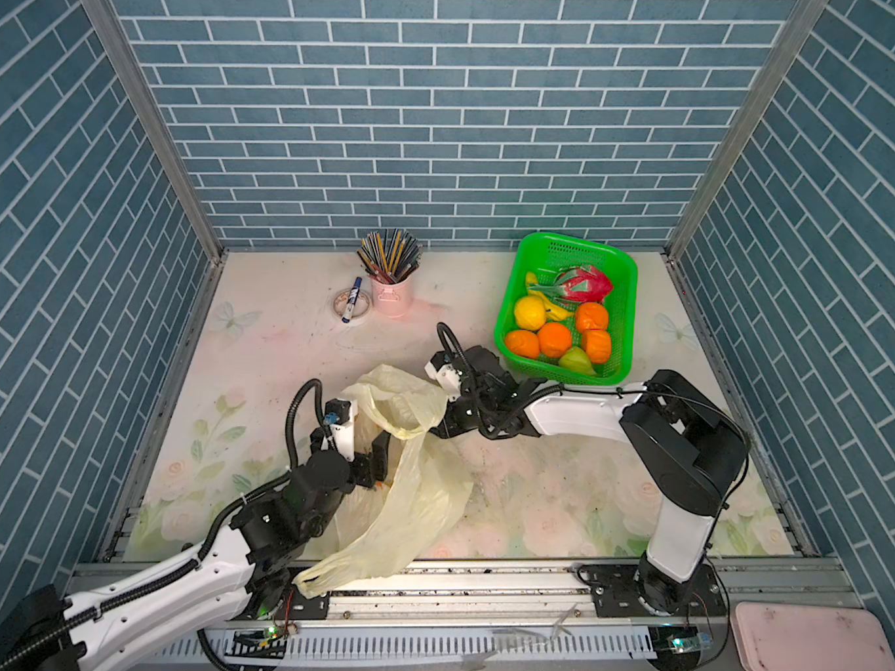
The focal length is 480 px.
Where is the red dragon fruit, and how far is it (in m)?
(579, 284), 1.068 m
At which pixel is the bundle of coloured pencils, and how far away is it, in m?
(391, 257), 1.056 m
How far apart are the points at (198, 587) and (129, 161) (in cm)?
77.2
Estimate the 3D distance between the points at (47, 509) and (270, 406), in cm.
36.7
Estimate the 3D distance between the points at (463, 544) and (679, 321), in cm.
70.2
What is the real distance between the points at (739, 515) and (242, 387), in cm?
95.1
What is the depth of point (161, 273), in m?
1.030
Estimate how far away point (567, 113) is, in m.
0.987
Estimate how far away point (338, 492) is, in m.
0.622
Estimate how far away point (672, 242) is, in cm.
125.1
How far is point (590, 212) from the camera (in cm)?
118.7
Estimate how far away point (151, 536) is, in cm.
81.1
